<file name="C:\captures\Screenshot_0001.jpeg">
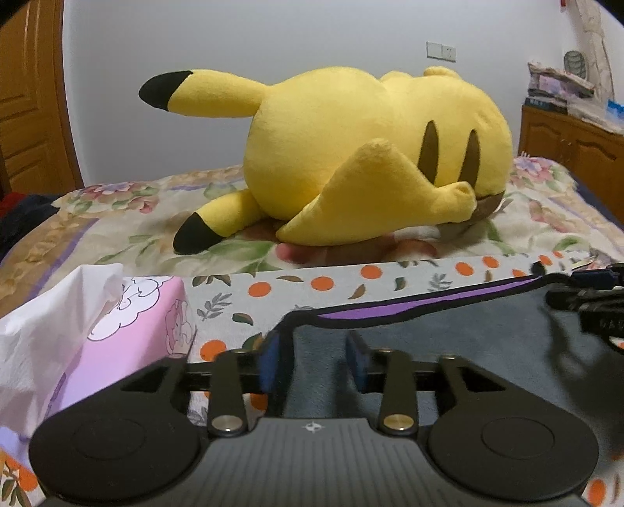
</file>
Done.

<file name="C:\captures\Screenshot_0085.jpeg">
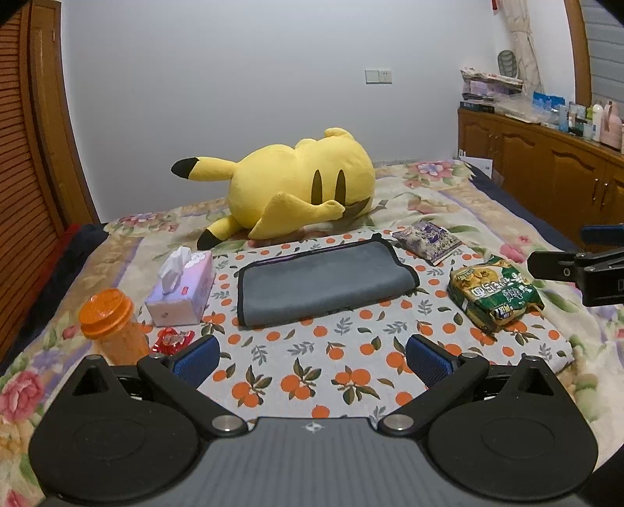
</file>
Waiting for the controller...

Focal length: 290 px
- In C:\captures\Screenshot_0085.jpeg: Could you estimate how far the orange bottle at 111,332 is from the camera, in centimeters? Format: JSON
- {"estimate_cm": 27.5}
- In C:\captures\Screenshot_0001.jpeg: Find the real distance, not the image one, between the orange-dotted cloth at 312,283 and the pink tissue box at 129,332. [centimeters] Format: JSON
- {"estimate_cm": 16.4}
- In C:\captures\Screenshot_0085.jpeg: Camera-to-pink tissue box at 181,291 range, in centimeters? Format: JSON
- {"estimate_cm": 43.7}
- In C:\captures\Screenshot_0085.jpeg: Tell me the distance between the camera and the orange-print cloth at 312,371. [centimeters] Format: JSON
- {"estimate_cm": 36.0}
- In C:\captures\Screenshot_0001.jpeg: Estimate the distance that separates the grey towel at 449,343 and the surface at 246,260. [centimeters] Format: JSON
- {"estimate_cm": 23.1}
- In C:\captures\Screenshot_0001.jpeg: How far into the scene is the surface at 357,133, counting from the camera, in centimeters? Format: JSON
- {"estimate_cm": 28.2}
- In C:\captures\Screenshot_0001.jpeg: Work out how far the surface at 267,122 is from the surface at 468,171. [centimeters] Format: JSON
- {"estimate_cm": 24.9}
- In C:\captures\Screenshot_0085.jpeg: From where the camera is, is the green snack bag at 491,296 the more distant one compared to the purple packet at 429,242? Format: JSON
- {"estimate": false}
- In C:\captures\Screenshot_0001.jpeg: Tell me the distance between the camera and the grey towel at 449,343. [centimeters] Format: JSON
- {"estimate_cm": 18.2}
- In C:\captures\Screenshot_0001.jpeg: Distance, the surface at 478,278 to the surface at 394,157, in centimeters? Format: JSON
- {"estimate_cm": 14.4}
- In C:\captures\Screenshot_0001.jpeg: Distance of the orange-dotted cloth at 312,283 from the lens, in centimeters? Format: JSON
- {"estimate_cm": 26.2}
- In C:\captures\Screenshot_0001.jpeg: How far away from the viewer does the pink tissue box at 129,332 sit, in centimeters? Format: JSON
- {"estimate_cm": 13.5}
